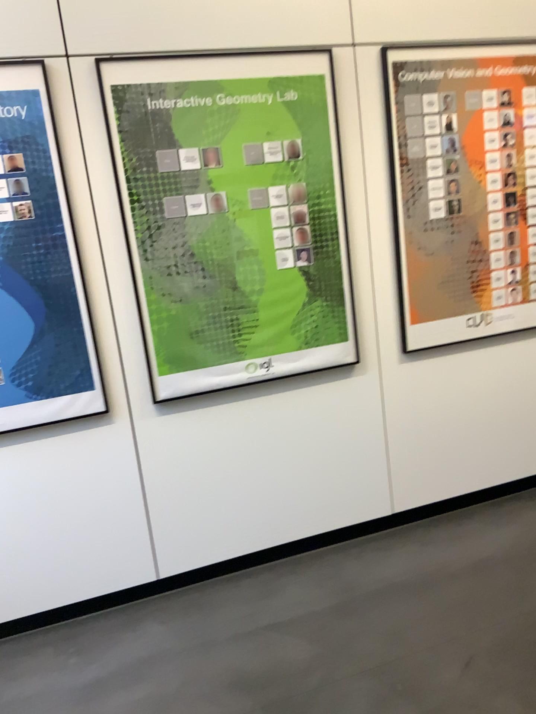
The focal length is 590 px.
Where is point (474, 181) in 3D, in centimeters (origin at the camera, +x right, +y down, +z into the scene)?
(92, -74, 263)

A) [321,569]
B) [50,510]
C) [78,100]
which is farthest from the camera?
[321,569]

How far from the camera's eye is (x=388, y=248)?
259 cm

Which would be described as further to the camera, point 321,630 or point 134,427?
point 134,427

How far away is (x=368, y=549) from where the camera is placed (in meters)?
2.65

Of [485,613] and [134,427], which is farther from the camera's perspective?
[134,427]

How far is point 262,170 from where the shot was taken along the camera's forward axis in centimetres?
235

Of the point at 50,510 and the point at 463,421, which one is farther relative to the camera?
the point at 463,421

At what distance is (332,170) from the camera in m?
2.44

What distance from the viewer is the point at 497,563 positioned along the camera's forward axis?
2.42m

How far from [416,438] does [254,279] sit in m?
1.10

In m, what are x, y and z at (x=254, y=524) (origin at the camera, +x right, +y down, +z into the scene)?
(-0.06, 0.78, 2.62)

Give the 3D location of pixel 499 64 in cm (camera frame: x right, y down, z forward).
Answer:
(101, -123, 257)

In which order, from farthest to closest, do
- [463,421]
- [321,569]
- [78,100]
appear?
[463,421] > [321,569] > [78,100]

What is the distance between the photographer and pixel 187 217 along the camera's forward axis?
7.53 ft

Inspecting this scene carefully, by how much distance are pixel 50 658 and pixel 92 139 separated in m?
1.92

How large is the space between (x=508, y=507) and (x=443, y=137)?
1746mm

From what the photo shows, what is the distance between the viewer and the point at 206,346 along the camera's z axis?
94.7 inches

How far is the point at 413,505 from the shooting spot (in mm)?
2855

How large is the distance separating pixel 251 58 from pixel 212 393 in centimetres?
132

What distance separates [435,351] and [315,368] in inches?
23.7

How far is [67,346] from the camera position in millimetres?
2244

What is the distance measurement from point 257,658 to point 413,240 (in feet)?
5.85
